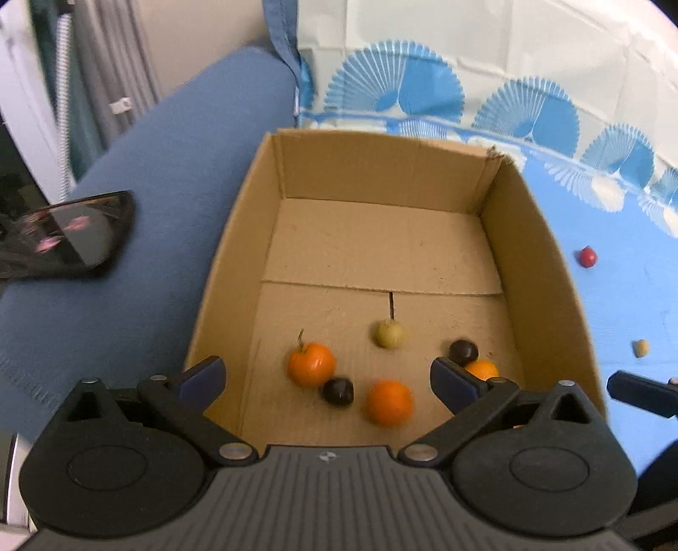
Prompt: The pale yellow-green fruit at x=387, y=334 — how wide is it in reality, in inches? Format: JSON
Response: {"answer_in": 1.1}

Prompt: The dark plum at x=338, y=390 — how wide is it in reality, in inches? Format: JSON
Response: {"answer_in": 1.0}

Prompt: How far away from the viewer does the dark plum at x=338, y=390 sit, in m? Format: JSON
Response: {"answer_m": 0.238}

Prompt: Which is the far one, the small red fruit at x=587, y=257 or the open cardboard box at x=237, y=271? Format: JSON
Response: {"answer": "small red fruit"}

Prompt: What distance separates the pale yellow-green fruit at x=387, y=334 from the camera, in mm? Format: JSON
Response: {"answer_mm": 276}

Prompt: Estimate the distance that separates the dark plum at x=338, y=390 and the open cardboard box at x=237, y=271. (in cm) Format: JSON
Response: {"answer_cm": 12.4}

